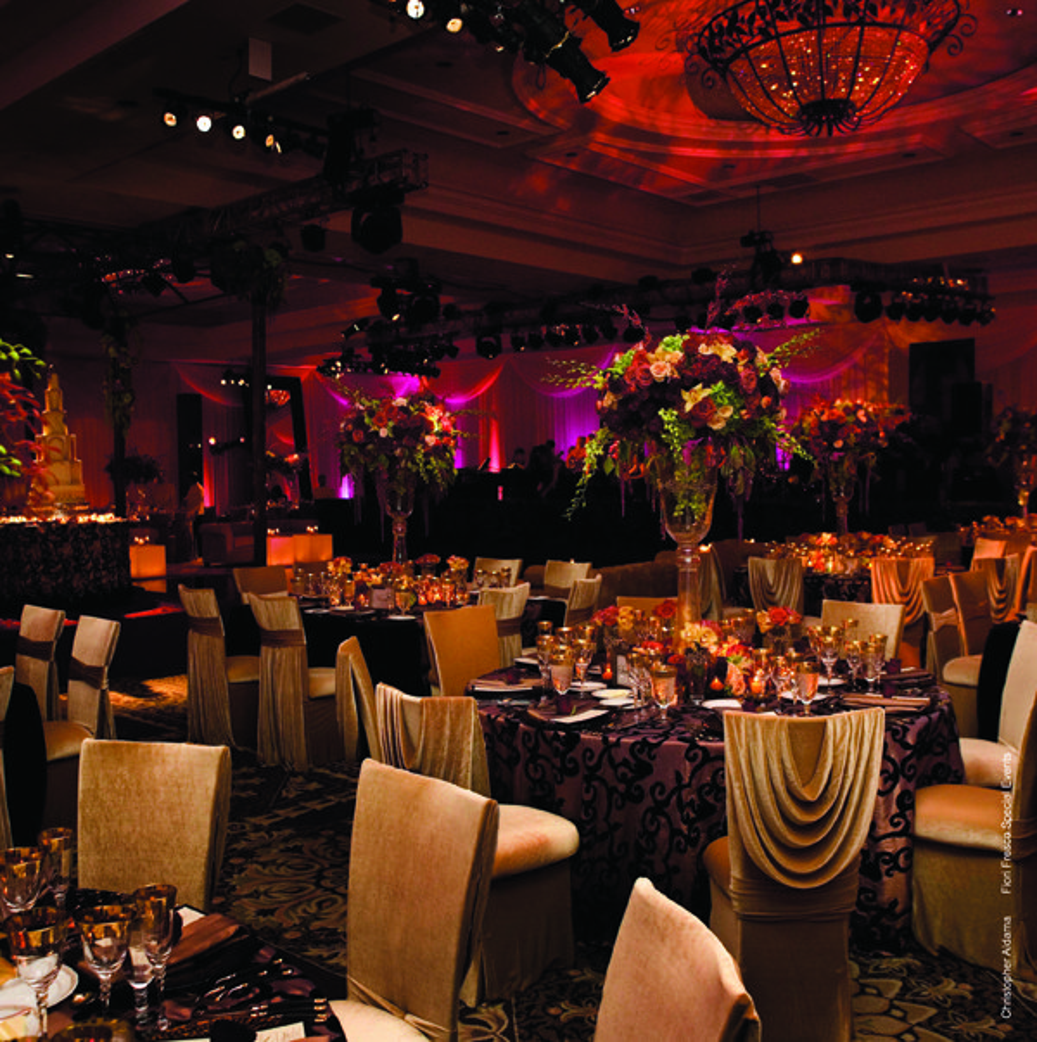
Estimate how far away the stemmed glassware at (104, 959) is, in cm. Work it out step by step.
Edge pixels: (115, 904), (105, 1013)
True size ≈ 16.1 cm
Apparent size = √((115 - 105)² + (1013 - 904)²) = 109 px
Focal length ≈ 1130 px
Distance = focal length × true size / apparent size = 1130 × 16.1 / 109 = 166.9 cm
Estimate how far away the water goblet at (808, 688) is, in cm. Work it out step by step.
Edge pixels: (807, 660), (804, 715)
True size ≈ 16.7 cm
Apparent size = √((807 - 804)² + (715 - 660)²) = 55 px
Distance = focal length × true size / apparent size = 1130 × 16.7 / 55 = 343.1 cm
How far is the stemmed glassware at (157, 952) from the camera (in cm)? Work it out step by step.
Edge pixels: (160, 883), (160, 1029)
True size ≈ 22.3 cm
Apparent size = 1029 - 883 = 146 px
Distance = focal length × true size / apparent size = 1130 × 22.3 / 146 = 172.6 cm
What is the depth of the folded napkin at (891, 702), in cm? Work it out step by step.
Edge pixels: (842, 700), (929, 705)
True size ≈ 27.1 cm
Apparent size = √((929 - 842)² + (705 - 700)²) = 87 px
Distance = focal length × true size / apparent size = 1130 × 27.1 / 87 = 352.0 cm
